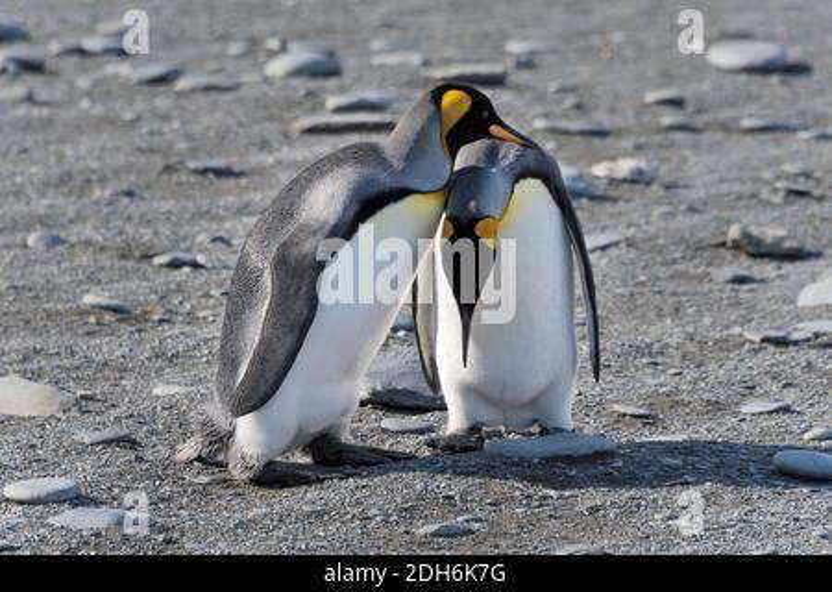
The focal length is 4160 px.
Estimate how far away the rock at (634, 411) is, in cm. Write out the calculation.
Edges: (610, 408), (654, 416)
Actual size ~ 11.6 cm
Size in pixels = sqrt((654 - 610)**2 + (416 - 408)**2) = 45 px
Depth = focal length * actual size / size in pixels = 4160 * 11.6 / 45 = 1072.4 cm
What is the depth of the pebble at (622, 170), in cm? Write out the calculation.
Edges: (589, 168), (655, 172)
Actual size ~ 27.2 cm
Size in pixels = sqrt((655 - 589)**2 + (172 - 168)**2) = 66 px
Depth = focal length * actual size / size in pixels = 4160 * 27.2 / 66 = 1714.4 cm
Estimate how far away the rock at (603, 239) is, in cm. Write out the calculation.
Edges: (586, 244), (626, 234)
Actual size ~ 15.0 cm
Size in pixels = sqrt((626 - 586)**2 + (244 - 234)**2) = 41 px
Depth = focal length * actual size / size in pixels = 4160 * 15.0 / 41 = 1522.0 cm
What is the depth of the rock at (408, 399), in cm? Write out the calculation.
Edges: (360, 399), (445, 407)
Actual size ~ 22.9 cm
Size in pixels = sqrt((445 - 360)**2 + (407 - 399)**2) = 85 px
Depth = focal length * actual size / size in pixels = 4160 * 22.9 / 85 = 1120.8 cm
